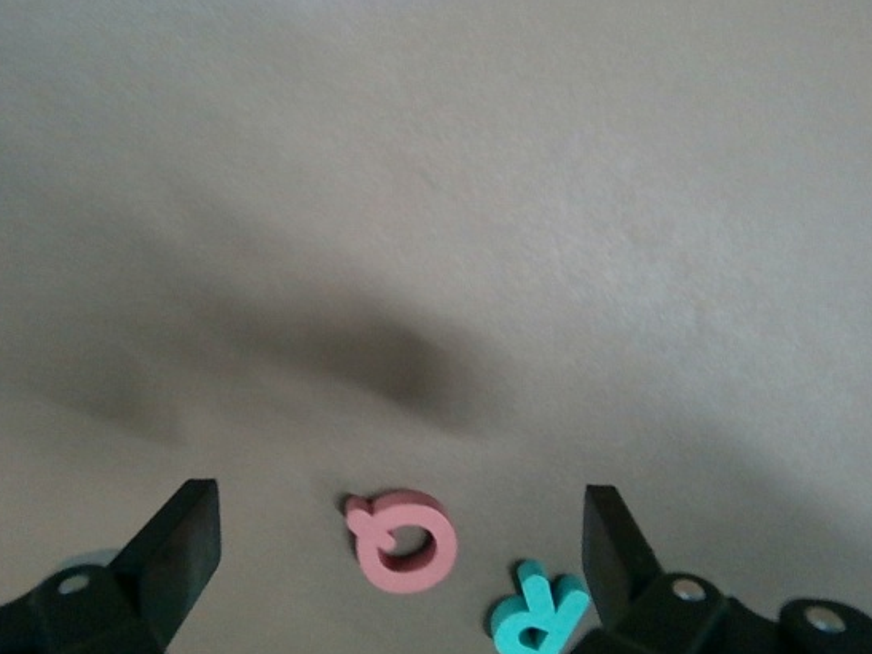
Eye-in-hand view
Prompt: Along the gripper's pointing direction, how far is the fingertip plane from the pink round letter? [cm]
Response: about 2.7 cm

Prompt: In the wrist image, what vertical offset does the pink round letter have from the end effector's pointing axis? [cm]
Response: down by 1.5 cm

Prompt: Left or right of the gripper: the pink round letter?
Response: left

